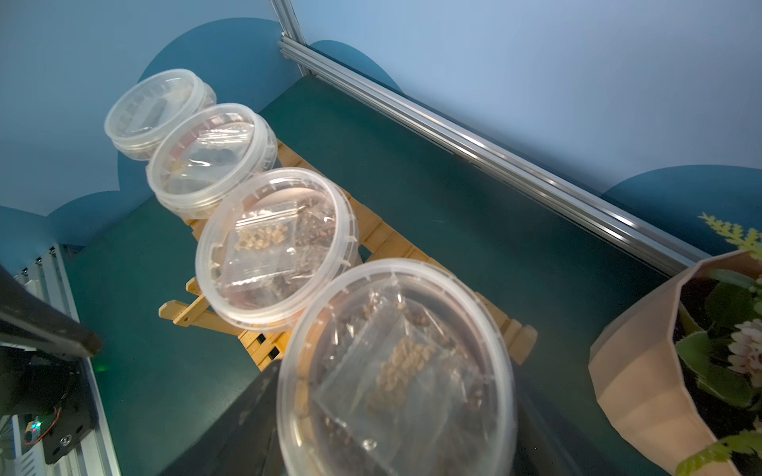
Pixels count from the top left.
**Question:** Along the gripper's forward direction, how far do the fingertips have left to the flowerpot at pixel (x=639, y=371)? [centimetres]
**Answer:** 10.0 centimetres

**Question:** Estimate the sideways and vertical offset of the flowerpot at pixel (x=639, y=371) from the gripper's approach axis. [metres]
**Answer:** right by 0.233 metres and down by 0.133 metres

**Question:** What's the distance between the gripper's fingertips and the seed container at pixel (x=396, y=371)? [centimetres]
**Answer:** 1.3 centimetres

